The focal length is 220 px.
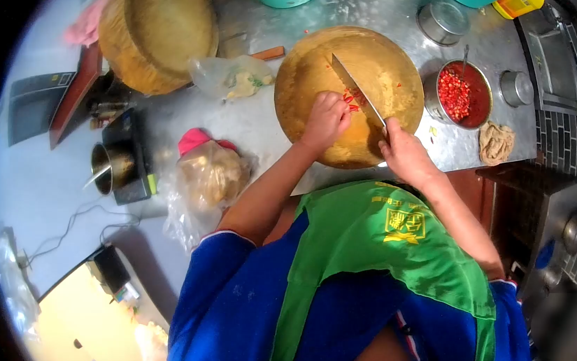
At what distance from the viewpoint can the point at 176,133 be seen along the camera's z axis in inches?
26.73

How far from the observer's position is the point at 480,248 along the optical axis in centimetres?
24.4

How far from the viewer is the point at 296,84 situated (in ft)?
1.594

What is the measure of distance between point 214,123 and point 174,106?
0.186 meters

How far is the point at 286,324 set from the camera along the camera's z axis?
0.159 metres

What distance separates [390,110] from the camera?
17.58 inches

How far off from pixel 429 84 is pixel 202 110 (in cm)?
68.4

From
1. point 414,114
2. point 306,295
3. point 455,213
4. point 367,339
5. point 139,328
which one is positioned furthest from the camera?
point 139,328

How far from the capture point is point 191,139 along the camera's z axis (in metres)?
0.602

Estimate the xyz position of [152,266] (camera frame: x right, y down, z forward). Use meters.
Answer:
(-0.646, 0.378, 0.795)

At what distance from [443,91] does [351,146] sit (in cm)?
31.7

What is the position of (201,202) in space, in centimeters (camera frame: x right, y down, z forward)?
(-22.6, 5.5, 52.6)

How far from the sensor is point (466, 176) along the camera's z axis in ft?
3.936

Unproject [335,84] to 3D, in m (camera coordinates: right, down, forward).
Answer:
(0.105, -0.229, 0.467)

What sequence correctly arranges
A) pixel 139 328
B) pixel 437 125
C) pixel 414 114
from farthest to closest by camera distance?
pixel 139 328
pixel 437 125
pixel 414 114

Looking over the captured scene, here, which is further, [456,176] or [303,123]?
[456,176]

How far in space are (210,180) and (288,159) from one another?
24.4 cm

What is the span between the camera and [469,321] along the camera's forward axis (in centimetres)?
11.4

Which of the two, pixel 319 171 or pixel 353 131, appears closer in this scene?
pixel 353 131

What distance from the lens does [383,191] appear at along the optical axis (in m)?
0.318

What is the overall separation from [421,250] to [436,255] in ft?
0.064

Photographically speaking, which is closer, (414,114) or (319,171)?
(414,114)

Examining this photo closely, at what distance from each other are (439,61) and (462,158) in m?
0.304
